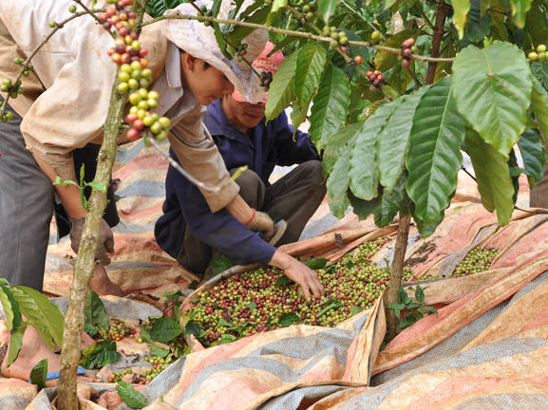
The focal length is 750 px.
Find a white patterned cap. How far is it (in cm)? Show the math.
Position in the image: (210, 46)
Endpoints: (170, 9), (265, 90)
Span in pixels = √((265 - 170)² + (90 - 9)²) = 125 px
Real span ≈ 35.1 cm
Depth = focal length × real span / span in pixels = 750 × 35.1 / 125 = 210.6 cm
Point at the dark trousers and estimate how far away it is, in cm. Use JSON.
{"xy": [20, 204], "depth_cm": 232.7}
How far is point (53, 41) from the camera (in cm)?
211.9
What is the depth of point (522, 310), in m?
2.029
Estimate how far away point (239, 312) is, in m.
2.700
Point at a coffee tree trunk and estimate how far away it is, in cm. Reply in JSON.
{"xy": [90, 245], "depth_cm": 170.0}
